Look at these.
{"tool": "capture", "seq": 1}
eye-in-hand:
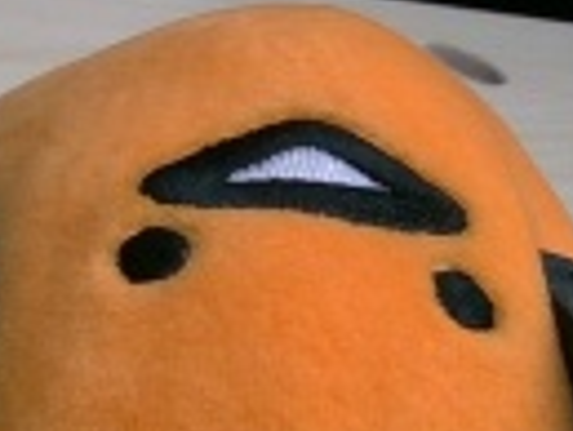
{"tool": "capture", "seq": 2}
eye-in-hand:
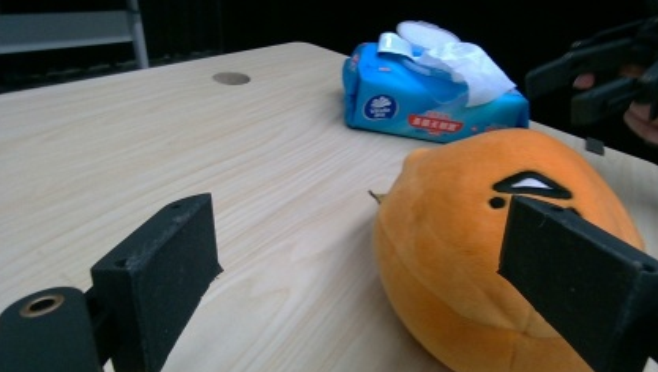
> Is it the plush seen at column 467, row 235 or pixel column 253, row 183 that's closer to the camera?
The plush seen at column 467, row 235.
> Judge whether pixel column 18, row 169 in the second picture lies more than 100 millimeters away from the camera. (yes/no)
Yes.
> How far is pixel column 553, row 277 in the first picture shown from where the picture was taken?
97 millimeters.
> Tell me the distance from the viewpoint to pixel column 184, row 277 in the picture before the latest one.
81 millimeters.
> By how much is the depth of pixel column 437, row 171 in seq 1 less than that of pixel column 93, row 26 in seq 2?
1566 millimeters.
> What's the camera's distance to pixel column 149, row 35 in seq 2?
1931 millimeters.
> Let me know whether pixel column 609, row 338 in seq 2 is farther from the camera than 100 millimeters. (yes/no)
No.
